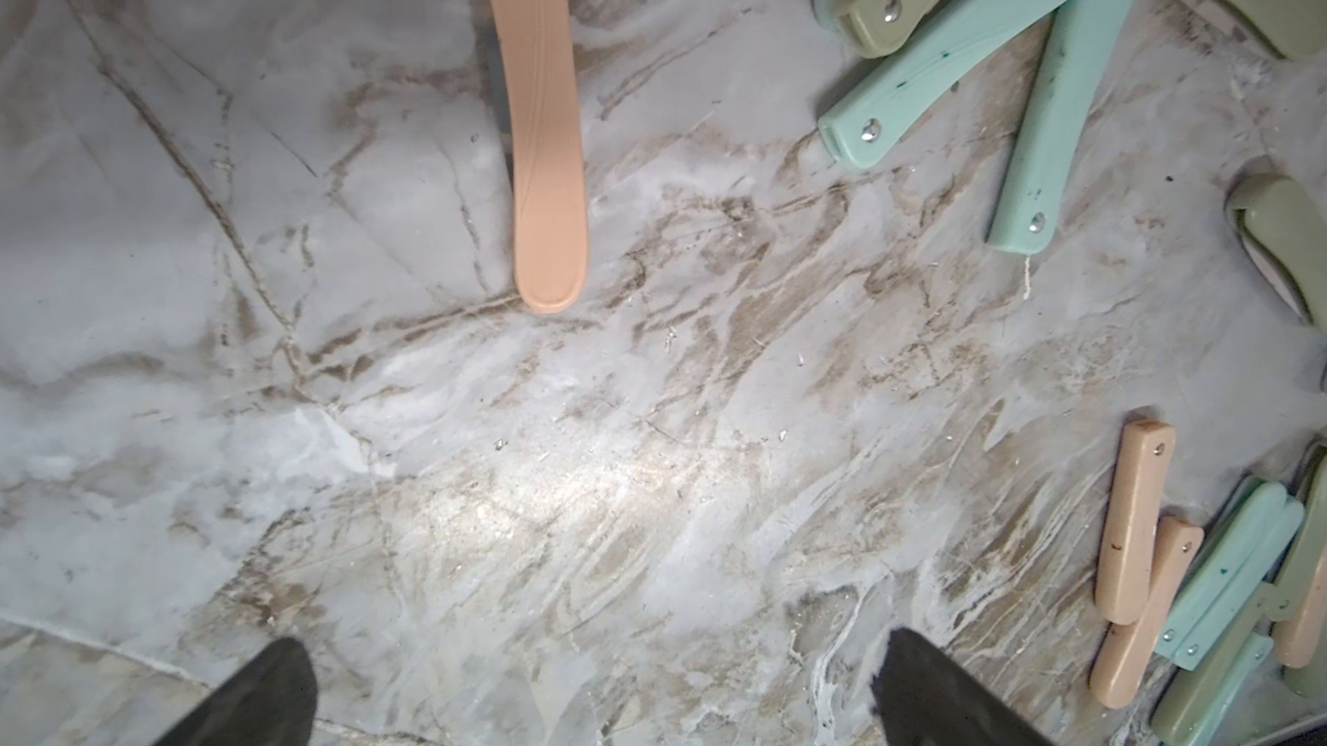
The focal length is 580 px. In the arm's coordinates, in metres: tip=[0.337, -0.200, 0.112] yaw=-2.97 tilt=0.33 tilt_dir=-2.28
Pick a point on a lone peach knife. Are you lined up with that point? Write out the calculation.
Lone peach knife: at (542, 104)
Going straight down, the gripper lands at: (519, 421)
Offset right in the image ~ 0.007 m
Offset up in the image ~ 0.089 m
Image right, in the arm's axes = (cos(yaw), sin(yaw)) = (cos(-2.97), sin(-2.97)) = (-0.985, -0.171)
Image up, in the arm's axes = (-sin(yaw), cos(yaw)) = (0.171, -0.985)
Move = offset right * image right + offset up * image up = 0.007 * (-0.985, -0.171) + 0.089 * (0.171, -0.985) = (0.008, -0.089) m
Goal = tip + move = (0.337, -0.200) + (0.008, -0.089) = (0.345, -0.289) m
Length of the move = sqrt(0.008**2 + (-0.089)**2) = 0.089 m
Lined up (within 0.02 m)? 0.089 >= 0.02, so no
